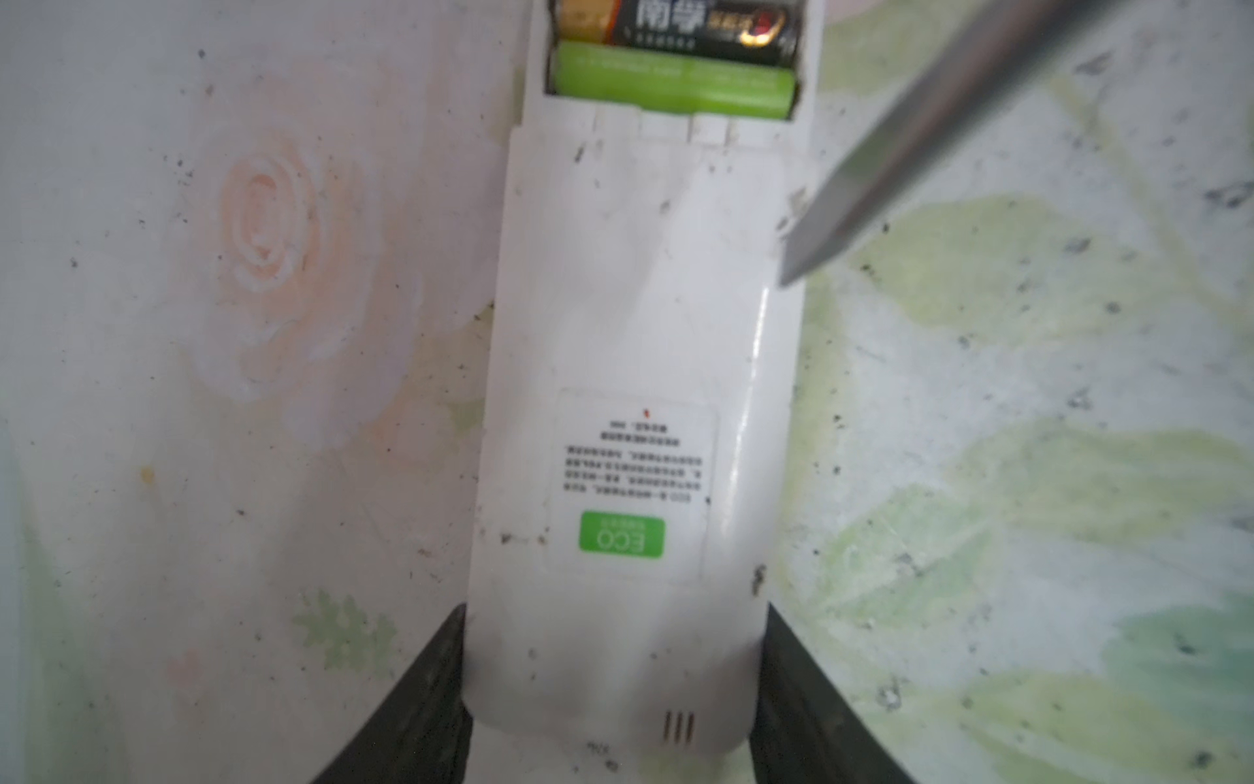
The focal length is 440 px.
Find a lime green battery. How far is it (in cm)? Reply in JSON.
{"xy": [655, 80], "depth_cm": 7.5}
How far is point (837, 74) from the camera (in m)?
0.09
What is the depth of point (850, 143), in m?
0.09
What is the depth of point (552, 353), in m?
0.08
